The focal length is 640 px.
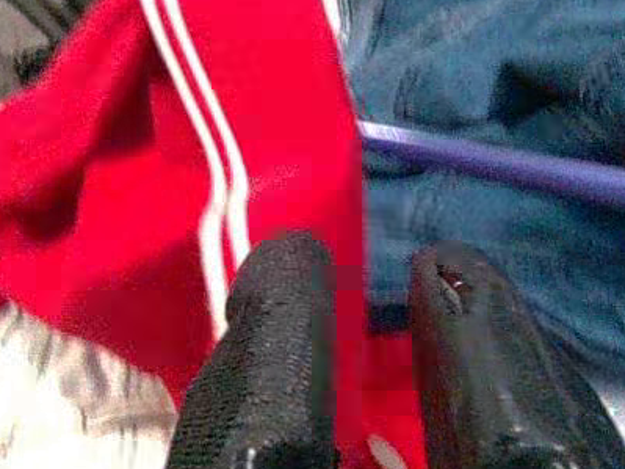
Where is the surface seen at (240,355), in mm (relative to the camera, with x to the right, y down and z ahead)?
(-8, 13, 67)

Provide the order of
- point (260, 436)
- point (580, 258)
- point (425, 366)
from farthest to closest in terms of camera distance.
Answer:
point (580, 258)
point (425, 366)
point (260, 436)

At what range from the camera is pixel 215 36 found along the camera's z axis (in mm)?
157

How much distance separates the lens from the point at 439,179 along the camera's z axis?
262 mm

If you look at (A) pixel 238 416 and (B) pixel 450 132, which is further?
(B) pixel 450 132

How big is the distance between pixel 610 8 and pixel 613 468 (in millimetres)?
207

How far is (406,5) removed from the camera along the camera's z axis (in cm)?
36.0

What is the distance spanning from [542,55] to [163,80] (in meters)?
0.15

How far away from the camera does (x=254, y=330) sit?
0.07 meters

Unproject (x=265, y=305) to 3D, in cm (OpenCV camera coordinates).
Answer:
(-0.5, 0.8, 7.2)

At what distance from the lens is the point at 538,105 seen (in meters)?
0.25

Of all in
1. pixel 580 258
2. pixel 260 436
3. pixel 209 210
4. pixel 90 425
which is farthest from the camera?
pixel 90 425

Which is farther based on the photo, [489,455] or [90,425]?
[90,425]

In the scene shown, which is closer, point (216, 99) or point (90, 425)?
point (216, 99)

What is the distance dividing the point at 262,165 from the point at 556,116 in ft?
0.48

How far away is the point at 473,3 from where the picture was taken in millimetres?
331

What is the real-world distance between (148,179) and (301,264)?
0.338 feet

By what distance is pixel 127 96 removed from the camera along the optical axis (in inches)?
6.94

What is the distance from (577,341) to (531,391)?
6.37 inches

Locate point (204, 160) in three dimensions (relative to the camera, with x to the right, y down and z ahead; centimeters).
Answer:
(-2.7, -1.8, 15.7)

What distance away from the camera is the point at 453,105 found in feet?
0.92

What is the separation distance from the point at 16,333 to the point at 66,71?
7.63 inches

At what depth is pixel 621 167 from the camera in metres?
0.22
